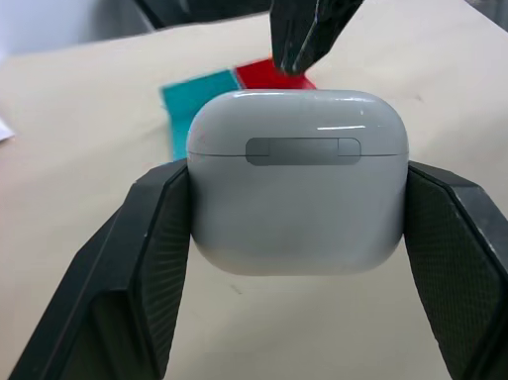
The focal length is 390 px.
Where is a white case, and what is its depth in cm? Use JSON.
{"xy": [298, 177], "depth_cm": 8.8}
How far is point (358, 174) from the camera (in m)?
0.09
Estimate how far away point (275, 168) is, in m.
0.09
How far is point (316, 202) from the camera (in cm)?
8.9
